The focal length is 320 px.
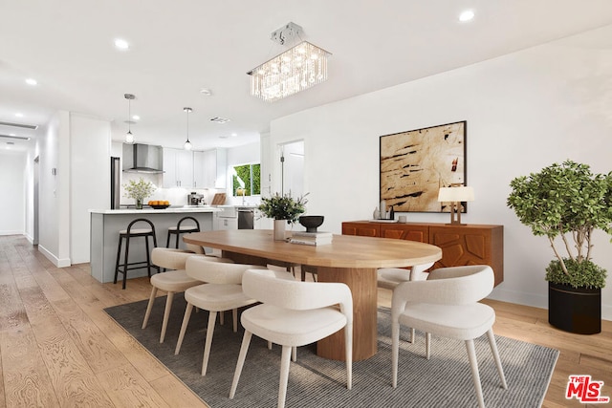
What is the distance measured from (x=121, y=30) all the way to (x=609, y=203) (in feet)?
13.8

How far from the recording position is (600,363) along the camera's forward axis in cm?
206

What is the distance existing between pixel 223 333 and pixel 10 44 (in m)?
3.40

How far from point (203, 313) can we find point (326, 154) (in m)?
3.08

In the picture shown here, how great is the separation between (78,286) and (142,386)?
2.91 m

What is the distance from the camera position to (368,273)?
206 centimetres

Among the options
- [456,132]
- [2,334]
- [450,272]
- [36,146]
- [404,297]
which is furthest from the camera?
[36,146]

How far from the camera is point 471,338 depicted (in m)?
1.51

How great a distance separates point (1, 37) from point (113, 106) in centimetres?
208

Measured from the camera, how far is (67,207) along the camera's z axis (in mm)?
5312

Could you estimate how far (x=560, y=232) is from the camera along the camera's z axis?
2.57 m

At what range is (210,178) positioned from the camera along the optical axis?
29.9 ft

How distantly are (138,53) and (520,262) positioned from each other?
4436mm

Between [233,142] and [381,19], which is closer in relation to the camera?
[381,19]

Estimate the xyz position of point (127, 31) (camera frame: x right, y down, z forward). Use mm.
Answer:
(-1576, -1529, 2828)

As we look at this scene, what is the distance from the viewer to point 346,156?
4.82 metres

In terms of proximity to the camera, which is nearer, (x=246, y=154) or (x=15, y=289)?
(x=15, y=289)

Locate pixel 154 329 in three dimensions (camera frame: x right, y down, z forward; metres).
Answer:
(-1.23, 1.02, 2.60)

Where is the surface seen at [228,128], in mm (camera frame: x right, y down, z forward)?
(-1599, -1550, 6566)

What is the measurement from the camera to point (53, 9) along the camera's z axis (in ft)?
8.25

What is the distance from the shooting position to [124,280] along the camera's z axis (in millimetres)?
3838

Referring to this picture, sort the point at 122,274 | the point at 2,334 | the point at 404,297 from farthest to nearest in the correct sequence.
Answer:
the point at 122,274, the point at 2,334, the point at 404,297

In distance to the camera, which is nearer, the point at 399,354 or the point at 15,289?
the point at 399,354
